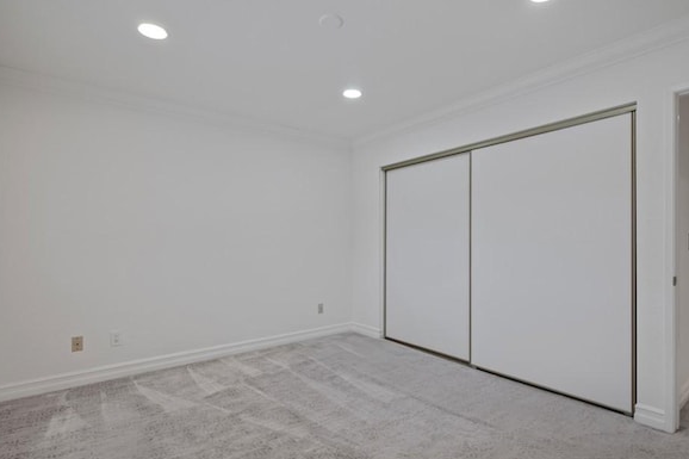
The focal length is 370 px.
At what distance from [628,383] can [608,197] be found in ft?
4.11

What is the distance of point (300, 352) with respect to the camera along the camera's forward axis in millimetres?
3867

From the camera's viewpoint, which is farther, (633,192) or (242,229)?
(242,229)

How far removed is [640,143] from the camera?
239 cm

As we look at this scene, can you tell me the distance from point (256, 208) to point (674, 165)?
3460 mm

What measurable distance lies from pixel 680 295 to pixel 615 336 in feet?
1.82

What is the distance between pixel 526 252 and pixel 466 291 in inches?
27.8

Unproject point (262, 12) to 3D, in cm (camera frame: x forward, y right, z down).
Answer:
(212, -46, -123)

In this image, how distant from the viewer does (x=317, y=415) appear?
248 cm

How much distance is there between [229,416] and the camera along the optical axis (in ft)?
8.05

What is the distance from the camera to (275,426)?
7.66 feet

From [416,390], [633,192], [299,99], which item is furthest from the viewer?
[299,99]

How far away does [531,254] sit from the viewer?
9.78 feet

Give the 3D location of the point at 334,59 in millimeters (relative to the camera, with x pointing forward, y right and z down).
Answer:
(2656, -73, -1215)

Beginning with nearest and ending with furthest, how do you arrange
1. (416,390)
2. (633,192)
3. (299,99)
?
(633,192)
(416,390)
(299,99)

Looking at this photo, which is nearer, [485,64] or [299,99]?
[485,64]

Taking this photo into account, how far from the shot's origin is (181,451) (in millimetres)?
2054

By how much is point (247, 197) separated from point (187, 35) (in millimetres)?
1845

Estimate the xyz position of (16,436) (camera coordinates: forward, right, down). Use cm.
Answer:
(221, -197, 124)

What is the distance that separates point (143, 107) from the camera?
3356 mm

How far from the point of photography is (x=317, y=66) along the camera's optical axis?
2.77 meters

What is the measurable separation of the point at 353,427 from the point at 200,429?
0.95 metres

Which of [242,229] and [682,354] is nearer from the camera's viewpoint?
[682,354]
